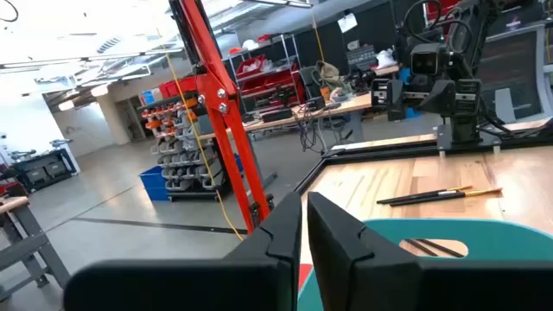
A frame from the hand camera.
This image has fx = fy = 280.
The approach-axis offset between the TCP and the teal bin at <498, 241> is 11.1cm.
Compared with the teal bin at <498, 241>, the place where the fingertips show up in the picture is higher.
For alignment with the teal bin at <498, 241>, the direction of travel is right.
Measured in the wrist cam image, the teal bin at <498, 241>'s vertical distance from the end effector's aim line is 9.9cm down.
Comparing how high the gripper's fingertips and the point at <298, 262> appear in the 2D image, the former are higher.
